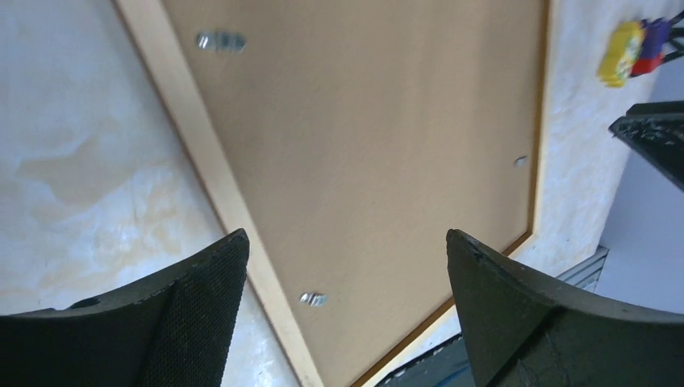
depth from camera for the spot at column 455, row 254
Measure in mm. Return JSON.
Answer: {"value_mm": 137}
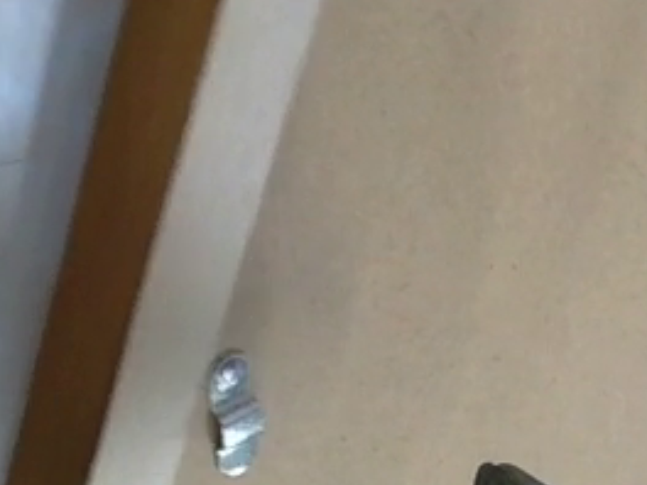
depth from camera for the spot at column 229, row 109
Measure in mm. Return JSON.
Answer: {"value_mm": 136}
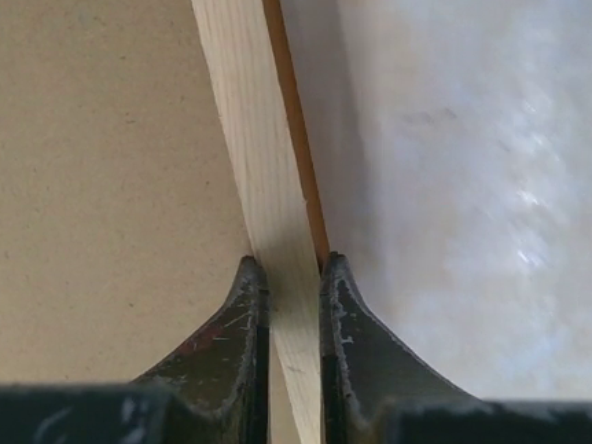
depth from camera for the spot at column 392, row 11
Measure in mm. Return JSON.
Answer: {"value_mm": 135}
